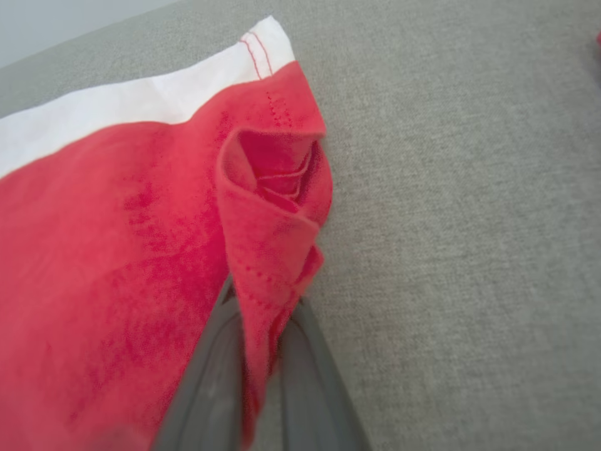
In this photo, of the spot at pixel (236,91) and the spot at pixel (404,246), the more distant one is the spot at pixel (236,91).
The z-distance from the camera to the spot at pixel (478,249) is 4.1 inches.
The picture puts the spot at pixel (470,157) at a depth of 4.8 inches.
